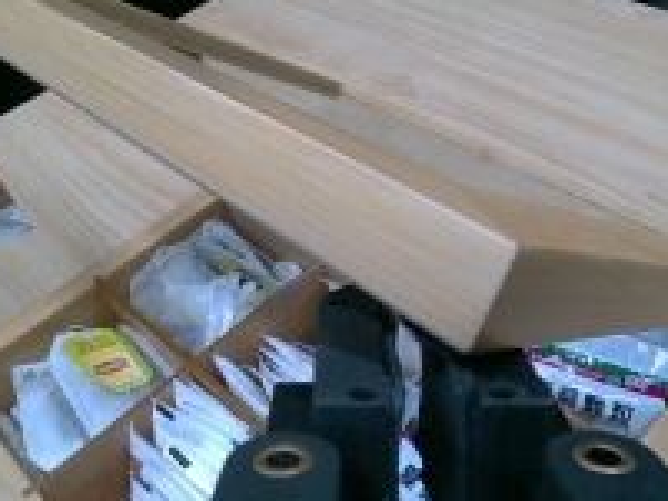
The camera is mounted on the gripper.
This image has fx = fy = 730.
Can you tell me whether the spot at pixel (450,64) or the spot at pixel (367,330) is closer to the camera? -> spot at pixel (367,330)
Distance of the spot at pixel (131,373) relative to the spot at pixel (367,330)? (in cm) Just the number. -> 21.3
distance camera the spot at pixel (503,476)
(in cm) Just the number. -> 7.4
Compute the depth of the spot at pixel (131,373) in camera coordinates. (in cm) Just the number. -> 28.5
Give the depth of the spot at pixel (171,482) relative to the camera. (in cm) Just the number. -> 24.0
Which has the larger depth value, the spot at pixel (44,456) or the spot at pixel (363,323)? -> spot at pixel (44,456)
